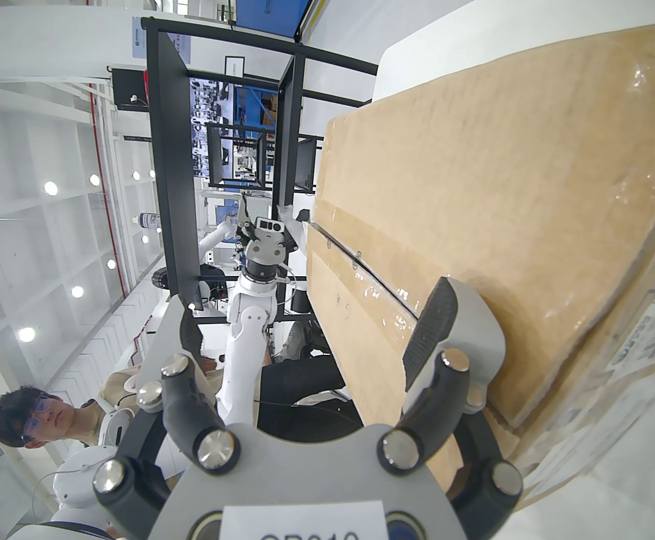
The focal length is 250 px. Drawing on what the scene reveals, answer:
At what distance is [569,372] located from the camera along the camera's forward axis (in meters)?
0.069

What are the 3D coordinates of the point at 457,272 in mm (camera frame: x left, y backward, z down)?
(-60, -107, 1)

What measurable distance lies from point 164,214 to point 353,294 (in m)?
0.649

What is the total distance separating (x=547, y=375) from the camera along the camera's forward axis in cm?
7.3

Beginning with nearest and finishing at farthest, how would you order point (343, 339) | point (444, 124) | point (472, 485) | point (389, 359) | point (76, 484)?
point (472, 485), point (444, 124), point (389, 359), point (343, 339), point (76, 484)

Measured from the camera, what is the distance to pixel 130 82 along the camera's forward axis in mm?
2829

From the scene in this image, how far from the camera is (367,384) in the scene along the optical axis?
0.196 m

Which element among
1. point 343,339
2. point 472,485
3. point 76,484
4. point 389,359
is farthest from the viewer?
point 76,484

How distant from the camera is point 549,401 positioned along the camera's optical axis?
2.90 inches

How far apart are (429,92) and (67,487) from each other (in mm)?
688

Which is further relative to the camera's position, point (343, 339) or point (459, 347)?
point (343, 339)

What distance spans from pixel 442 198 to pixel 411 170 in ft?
0.111

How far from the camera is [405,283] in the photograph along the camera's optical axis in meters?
0.145

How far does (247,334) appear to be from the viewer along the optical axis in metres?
0.496

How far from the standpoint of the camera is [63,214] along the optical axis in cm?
373.7

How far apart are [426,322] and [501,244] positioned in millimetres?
41

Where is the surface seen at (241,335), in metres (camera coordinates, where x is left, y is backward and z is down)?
(0.159, -0.494, 0.128)

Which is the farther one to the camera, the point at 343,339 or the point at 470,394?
the point at 343,339

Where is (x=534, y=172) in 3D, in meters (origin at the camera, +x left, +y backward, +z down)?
(-0.071, -0.077, -0.033)

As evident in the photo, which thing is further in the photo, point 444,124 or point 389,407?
point 389,407

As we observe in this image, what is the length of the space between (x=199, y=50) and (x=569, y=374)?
402.5 cm

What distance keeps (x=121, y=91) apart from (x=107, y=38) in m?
0.579

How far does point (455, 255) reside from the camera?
0.109 metres
